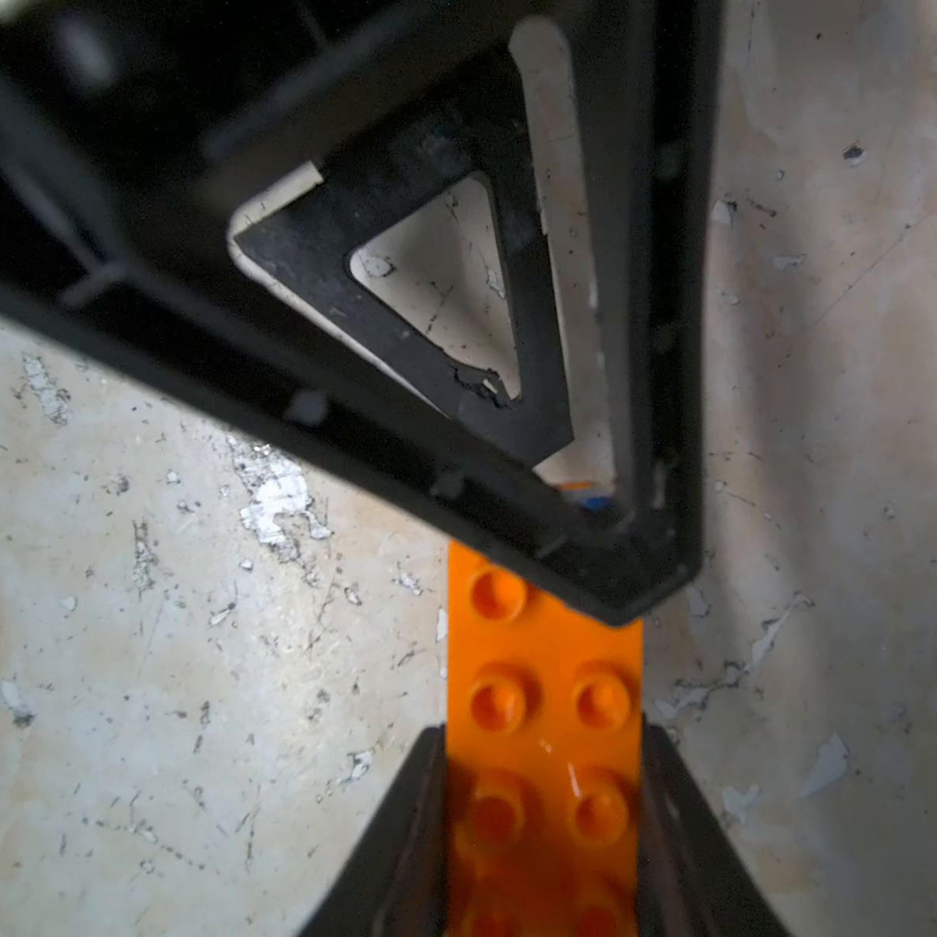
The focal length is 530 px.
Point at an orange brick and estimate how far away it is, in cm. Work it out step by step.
Location: (542, 671)
Opposite edges: (446, 740), (639, 743)
Apparent size = √((639 - 446)² + (743 - 740)²) = 193 px
Real size ≈ 2.9 cm
Distance = focal length · real size / apparent size = 530 · 2.9 / 193 = 8.0 cm
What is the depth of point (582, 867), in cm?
7.9
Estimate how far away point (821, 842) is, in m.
0.163
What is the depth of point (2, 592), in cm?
15.2
